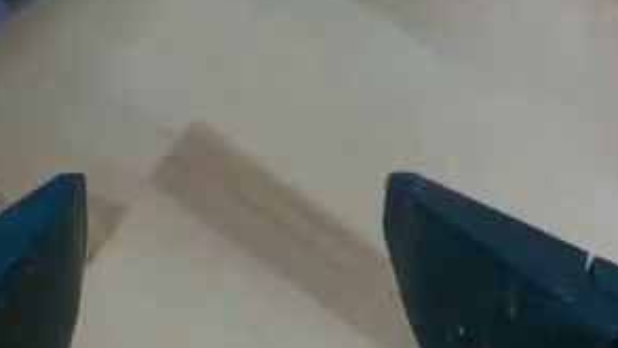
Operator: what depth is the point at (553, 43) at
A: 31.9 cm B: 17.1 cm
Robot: B: 17.1 cm
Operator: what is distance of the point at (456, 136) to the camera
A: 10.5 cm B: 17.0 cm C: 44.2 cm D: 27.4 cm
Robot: B: 17.0 cm
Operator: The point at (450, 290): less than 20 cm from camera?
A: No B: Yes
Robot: B: Yes
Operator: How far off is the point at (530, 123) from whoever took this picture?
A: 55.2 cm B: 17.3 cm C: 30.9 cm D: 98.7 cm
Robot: B: 17.3 cm
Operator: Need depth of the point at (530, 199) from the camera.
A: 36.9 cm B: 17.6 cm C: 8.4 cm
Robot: B: 17.6 cm
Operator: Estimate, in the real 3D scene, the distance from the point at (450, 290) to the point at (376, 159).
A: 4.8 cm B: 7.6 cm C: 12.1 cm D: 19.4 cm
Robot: B: 7.6 cm
